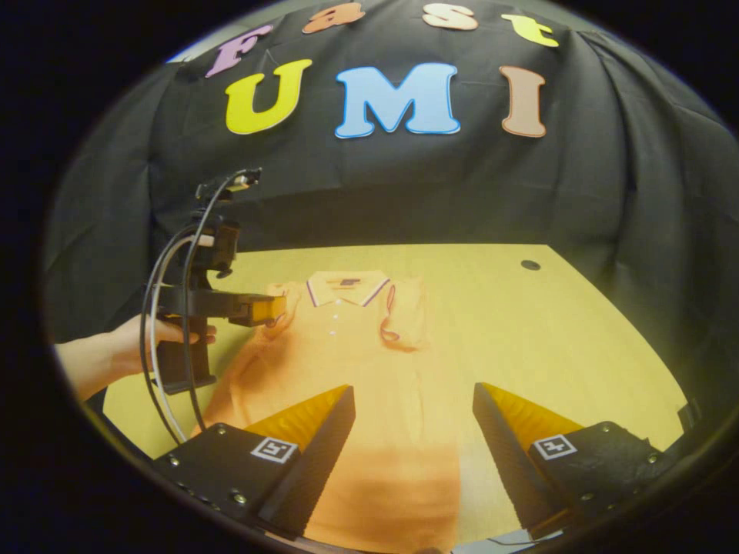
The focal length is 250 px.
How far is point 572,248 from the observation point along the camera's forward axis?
58.1cm

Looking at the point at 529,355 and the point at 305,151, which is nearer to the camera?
the point at 529,355

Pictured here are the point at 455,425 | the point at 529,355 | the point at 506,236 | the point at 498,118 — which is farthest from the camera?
the point at 506,236

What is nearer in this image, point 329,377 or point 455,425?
point 455,425

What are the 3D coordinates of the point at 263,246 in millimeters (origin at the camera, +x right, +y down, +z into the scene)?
(-350, -112, 749)

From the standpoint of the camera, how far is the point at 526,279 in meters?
0.463

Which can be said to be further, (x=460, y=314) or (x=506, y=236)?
(x=506, y=236)

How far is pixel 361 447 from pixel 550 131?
890mm

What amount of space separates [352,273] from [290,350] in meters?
0.252

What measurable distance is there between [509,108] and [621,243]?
0.584 meters

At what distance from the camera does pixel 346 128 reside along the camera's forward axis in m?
0.547

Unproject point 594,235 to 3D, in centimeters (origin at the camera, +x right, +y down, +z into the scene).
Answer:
(69.2, -16.2, 51.8)

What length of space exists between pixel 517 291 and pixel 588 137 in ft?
2.044

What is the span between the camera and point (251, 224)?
0.714m

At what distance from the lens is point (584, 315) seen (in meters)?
0.325

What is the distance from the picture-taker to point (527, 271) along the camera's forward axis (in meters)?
0.494

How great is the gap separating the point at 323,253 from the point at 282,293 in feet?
0.733

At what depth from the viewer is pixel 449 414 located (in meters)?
0.235

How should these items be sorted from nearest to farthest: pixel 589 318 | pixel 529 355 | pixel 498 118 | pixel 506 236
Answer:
1. pixel 529 355
2. pixel 589 318
3. pixel 498 118
4. pixel 506 236

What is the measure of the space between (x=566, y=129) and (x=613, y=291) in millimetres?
604

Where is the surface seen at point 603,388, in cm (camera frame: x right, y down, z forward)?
(32.1, 18.4, 18.9)

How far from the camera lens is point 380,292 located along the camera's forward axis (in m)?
0.480

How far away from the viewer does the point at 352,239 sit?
701 millimetres
